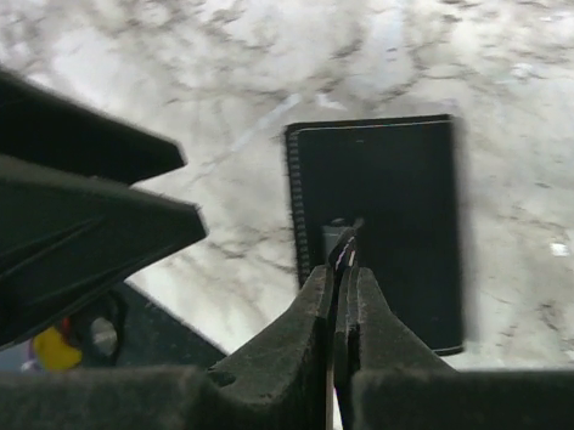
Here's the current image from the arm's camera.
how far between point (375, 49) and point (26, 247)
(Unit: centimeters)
16.2 centimeters.
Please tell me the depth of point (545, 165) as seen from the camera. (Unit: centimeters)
19.8 centimeters.
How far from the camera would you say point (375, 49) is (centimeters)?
24.1 centimeters.
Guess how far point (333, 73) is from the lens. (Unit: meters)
0.259 meters.
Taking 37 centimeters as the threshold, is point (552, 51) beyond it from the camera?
Nope.
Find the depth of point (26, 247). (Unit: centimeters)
18.6 centimeters.
